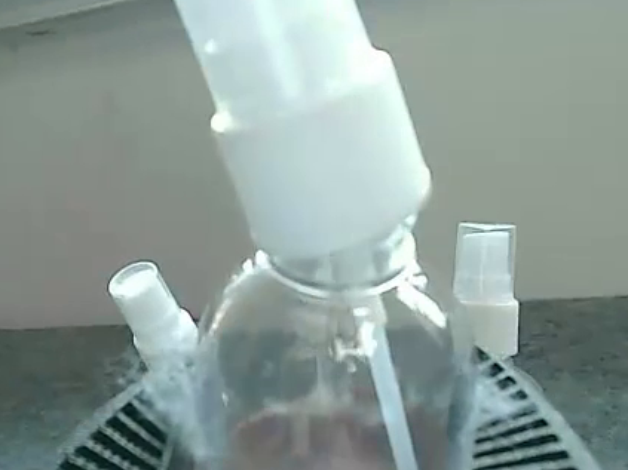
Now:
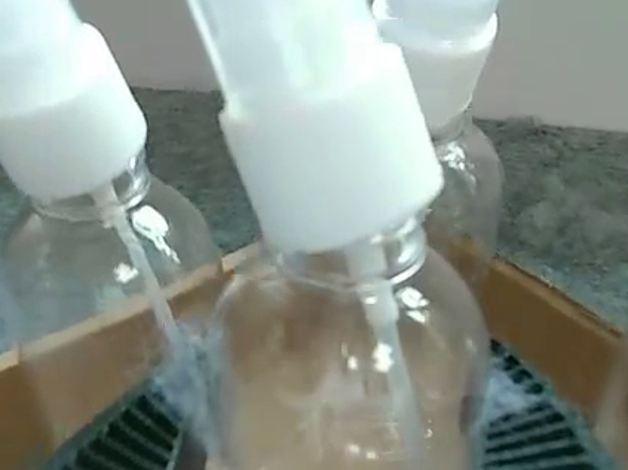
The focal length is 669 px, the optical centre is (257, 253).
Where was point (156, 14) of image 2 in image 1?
[181, 266]
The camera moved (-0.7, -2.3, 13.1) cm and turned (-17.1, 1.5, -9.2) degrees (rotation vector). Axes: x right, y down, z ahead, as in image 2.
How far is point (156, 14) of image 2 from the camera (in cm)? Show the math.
Match in image 1: (181, 266)
Lens distortion: small
With the camera's turn undone = (181, 266) rotated by (17.1, -1.5, 9.2) degrees = (175, 47)
Shift in y = 47 - 14 = 33 px
Pixels from centre = 47 - 253 = -206 px
Depth = (focal length × move down - pixels from centre × move ahead) / shift = (669 × (-2.3) - (-206) × 13.1) / 33 = (-1538.7 - (-2698.6)) / 33 = 1159.9 / 33 = 35.1 cm
